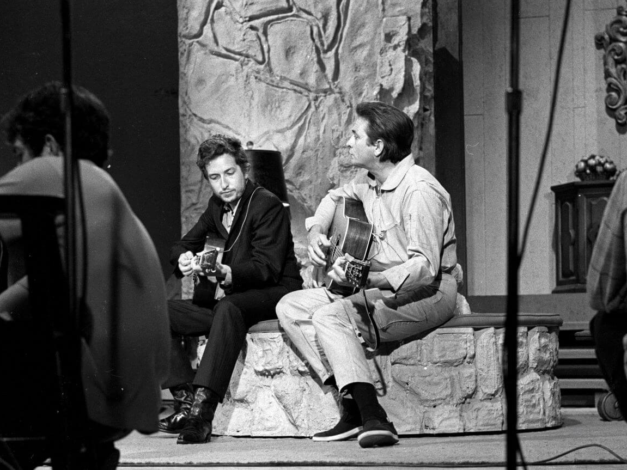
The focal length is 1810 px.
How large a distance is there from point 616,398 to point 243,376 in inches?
170

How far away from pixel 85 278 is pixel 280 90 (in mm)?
7308

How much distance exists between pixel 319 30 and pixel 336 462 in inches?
200

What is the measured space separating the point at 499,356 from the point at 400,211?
30.5 inches

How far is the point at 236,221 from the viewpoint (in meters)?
8.31

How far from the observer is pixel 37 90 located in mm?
3687

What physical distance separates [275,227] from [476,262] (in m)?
5.25

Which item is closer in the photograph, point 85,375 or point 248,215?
point 85,375

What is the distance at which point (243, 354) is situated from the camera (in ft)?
26.4

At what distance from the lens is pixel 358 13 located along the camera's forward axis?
34.8 feet

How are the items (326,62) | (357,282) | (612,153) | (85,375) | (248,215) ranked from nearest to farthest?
(85,375) → (357,282) → (248,215) → (326,62) → (612,153)

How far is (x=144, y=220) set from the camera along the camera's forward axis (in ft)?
40.1

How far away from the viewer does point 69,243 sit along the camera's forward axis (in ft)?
10.4

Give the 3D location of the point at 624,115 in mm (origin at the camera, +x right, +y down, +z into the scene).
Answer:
(2205, -850, 12793)

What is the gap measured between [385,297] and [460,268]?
50 centimetres

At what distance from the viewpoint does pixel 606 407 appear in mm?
8646

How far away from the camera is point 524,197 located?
13.5m

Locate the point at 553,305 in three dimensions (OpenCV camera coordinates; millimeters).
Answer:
(1598, 472, 12036)

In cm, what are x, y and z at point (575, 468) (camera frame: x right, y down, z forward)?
(81, 72, 558)

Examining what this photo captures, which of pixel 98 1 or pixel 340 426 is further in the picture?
pixel 98 1

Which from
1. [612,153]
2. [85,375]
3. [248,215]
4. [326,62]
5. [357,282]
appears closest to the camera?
[85,375]

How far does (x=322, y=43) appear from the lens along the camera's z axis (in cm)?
1061

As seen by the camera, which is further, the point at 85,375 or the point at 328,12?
the point at 328,12
